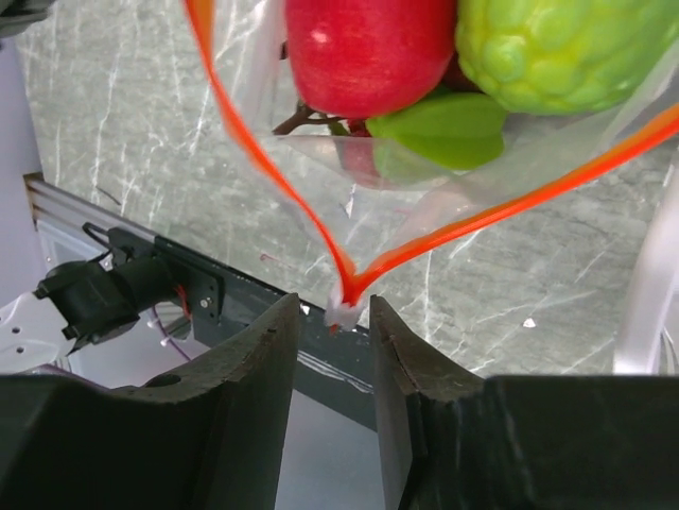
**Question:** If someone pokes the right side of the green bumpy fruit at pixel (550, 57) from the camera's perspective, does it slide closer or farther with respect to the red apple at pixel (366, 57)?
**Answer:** closer

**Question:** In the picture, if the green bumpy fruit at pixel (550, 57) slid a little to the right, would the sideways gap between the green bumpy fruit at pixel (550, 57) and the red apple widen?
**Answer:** yes

